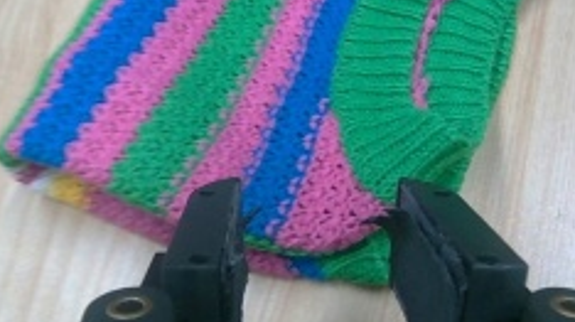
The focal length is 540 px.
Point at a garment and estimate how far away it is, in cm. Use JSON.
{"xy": [281, 62], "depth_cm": 15.7}
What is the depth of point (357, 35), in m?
0.158
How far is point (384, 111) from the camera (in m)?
0.145
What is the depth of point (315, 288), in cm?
14.3
